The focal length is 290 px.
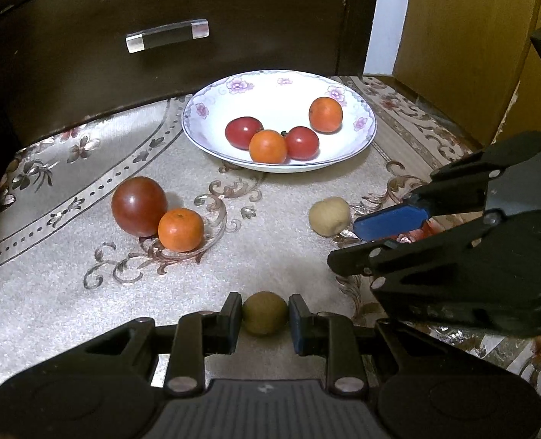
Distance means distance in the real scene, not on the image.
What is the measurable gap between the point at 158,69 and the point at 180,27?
61 millimetres

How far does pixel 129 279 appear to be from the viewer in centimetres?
16.9

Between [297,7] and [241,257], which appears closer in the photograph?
[241,257]

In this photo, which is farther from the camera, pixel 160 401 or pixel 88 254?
pixel 88 254

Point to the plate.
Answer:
(368, 130)

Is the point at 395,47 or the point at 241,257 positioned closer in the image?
the point at 241,257

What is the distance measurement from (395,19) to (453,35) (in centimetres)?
21.4

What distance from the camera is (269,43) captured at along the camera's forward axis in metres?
0.30

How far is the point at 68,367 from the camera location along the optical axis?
0.05 m

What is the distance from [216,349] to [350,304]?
0.10 m

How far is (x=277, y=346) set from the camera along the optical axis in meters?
0.15

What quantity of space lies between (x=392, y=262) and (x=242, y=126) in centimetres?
16.6

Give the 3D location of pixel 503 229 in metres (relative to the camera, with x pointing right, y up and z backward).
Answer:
(0.088, -0.002, -0.080)

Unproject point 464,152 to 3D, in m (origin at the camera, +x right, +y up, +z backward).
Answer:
(0.230, 0.082, -0.273)

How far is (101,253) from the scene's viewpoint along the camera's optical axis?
181mm

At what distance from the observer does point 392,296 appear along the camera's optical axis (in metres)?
0.10

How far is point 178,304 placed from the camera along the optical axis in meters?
0.16

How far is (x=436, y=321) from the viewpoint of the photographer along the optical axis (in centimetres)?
8.9
